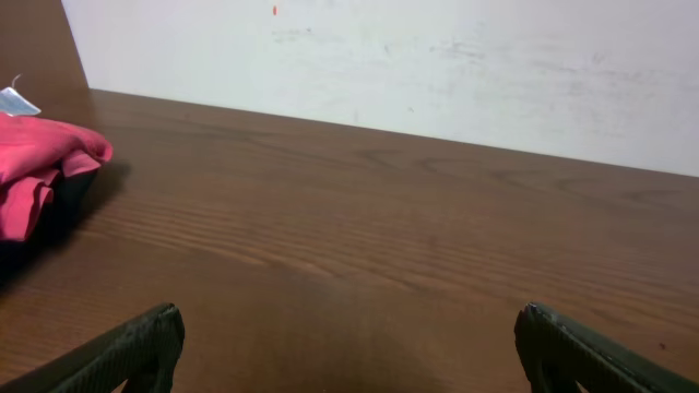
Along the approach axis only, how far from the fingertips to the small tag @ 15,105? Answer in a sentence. The gripper's remaining advance to be level with the small tag @ 15,105 is 11.0 in.
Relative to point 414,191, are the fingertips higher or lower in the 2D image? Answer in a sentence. In the 2D image, the fingertips appear lower than point 414,191.
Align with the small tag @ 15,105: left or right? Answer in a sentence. Compared with the jaws, the small tag @ 15,105 is off to the left.
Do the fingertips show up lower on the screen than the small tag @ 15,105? Yes.
